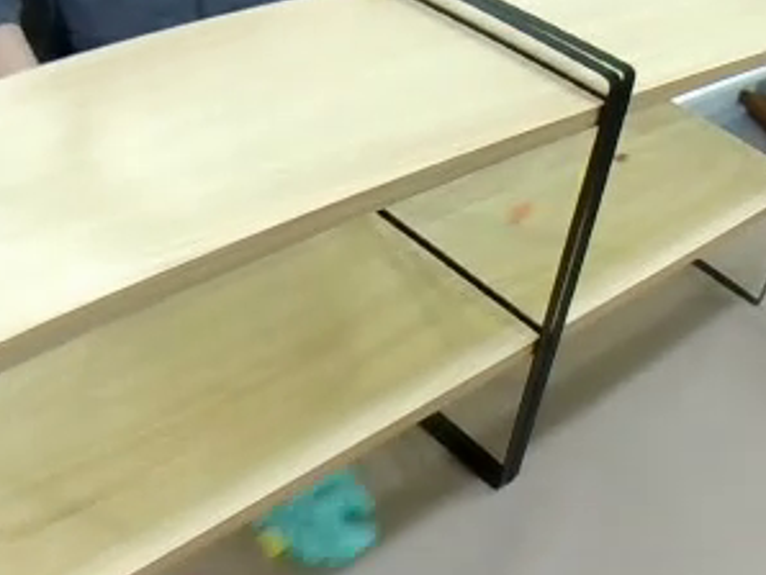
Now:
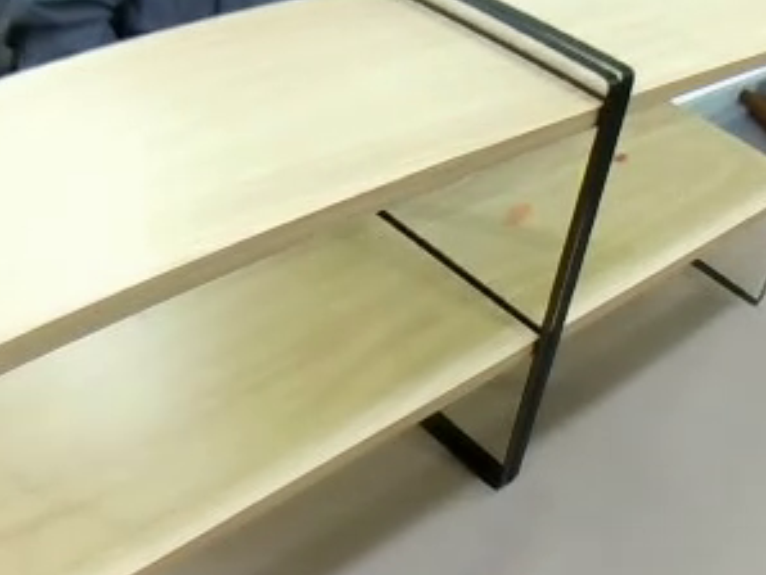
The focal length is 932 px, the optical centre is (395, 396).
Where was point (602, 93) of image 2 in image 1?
[603, 92]
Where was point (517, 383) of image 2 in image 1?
[517, 384]
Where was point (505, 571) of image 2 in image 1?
[504, 571]
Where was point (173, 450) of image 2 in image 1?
[172, 450]
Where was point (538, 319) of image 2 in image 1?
[539, 319]
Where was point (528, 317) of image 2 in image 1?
[529, 316]
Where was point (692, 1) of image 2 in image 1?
[692, 0]
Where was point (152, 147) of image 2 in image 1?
[152, 146]
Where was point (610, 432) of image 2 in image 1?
[610, 432]
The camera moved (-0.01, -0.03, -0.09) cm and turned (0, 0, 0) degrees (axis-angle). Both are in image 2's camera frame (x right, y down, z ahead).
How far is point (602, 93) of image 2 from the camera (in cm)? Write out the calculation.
In image 1: (603, 92)
Lens distortion: too large to triangulate
Estimated depth ~ 49.0 cm
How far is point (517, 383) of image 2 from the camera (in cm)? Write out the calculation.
In image 1: (517, 384)
Lens distortion: small
Without the rotation = (517, 384) rotated by (0, 0, 0) degrees = (517, 384)
Disparity in y = 384 - 383 = 1 px, too small to triangulate
Estimated depth ~ 82.5 cm
